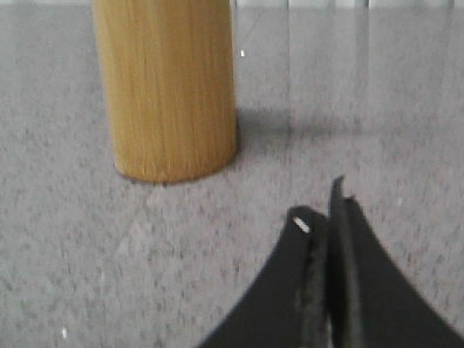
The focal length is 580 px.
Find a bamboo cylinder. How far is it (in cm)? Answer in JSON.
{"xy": [161, 4], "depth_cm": 31.8}
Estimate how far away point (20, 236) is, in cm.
31.1
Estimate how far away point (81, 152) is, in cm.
39.7
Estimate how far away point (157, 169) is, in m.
0.353
